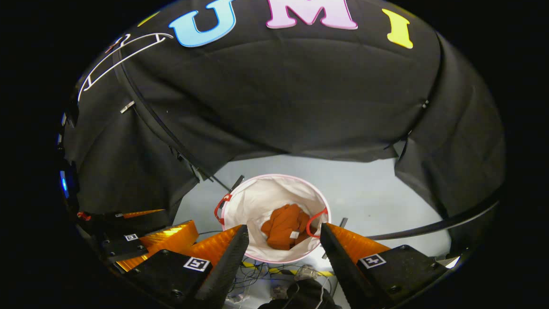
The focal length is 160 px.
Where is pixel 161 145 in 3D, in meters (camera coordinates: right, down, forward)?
(-0.855, -0.089, 0.913)

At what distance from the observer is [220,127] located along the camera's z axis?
854 millimetres

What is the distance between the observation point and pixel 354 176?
889mm

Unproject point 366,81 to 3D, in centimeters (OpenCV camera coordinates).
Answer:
(41.8, -39.5, 52.9)

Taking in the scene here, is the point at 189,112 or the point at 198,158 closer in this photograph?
the point at 189,112

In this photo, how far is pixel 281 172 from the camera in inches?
40.84

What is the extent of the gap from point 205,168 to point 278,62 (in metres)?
1.013

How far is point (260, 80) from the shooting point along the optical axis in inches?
23.79

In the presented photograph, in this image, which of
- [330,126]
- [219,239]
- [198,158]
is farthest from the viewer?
[198,158]

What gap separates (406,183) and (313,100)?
89.8cm

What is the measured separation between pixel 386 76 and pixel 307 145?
0.671m

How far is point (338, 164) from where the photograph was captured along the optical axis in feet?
3.191

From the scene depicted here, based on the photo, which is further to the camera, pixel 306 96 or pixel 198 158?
pixel 198 158

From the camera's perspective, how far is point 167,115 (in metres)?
0.715

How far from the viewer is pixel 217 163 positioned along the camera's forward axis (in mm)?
1136

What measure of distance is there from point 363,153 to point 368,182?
24.6 centimetres

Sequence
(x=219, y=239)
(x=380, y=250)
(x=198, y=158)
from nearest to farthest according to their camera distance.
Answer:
(x=380, y=250) < (x=219, y=239) < (x=198, y=158)

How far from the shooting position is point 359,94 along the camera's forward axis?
59.8 centimetres

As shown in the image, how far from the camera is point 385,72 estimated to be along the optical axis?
45.8cm

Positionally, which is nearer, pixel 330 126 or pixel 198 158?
pixel 330 126

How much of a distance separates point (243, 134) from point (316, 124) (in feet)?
1.423

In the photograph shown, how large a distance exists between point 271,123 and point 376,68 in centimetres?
64.2

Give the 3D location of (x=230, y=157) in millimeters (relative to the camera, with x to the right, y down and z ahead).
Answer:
(-329, 24, 1108)
